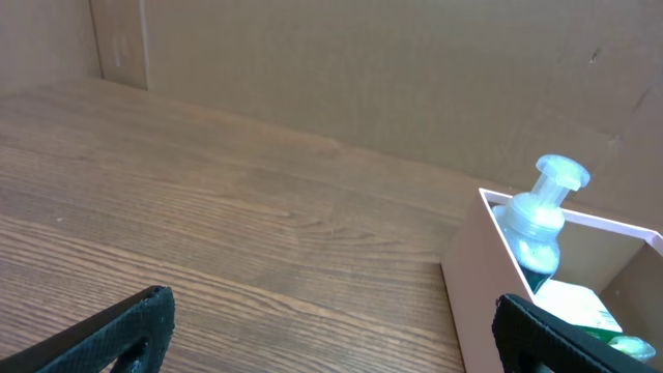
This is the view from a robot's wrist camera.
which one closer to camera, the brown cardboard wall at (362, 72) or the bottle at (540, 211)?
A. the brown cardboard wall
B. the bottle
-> B
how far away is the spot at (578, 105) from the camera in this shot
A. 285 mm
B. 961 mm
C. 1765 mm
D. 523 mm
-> D
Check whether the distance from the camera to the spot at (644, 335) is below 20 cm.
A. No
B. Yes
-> A
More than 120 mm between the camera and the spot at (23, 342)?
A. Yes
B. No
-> A
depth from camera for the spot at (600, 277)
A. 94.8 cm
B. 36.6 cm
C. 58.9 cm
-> B
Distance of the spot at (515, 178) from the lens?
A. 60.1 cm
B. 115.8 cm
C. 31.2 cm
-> A
